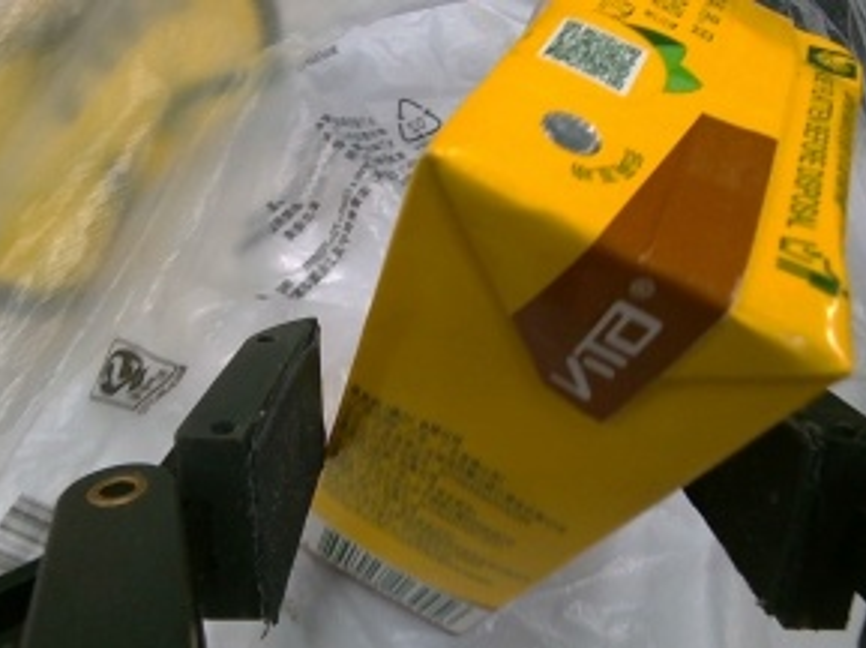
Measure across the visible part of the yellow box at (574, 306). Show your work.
True size ~ 3.9 cm
Opposite edges: (390, 247), (824, 386)
Size in the image = sqrt((824 - 390)**2 + (386 - 247)**2) = 456 px
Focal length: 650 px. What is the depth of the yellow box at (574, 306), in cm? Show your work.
Depth = focal length * true size / size in the image = 650 * 3.9 / 456 = 5.6 cm
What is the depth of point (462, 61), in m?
0.241
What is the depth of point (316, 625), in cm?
13.2
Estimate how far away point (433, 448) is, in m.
0.086
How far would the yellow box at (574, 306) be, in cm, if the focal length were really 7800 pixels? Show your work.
Depth = focal length * true size / size in the image = 7800 * 3.9 / 456 = 66.7 cm
